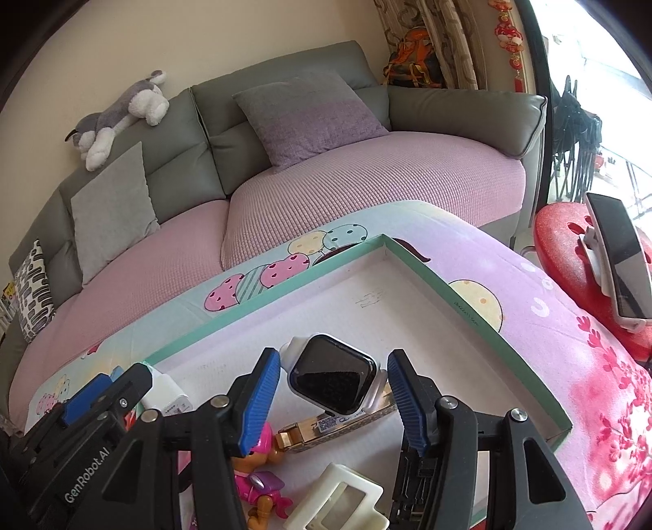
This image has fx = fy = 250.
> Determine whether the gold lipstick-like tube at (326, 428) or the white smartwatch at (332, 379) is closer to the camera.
Going with the white smartwatch.
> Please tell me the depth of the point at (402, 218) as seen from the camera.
0.317 meters.
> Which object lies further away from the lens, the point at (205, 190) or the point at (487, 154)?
I'd go with the point at (205, 190).
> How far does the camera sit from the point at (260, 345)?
0.219 meters, roughly.
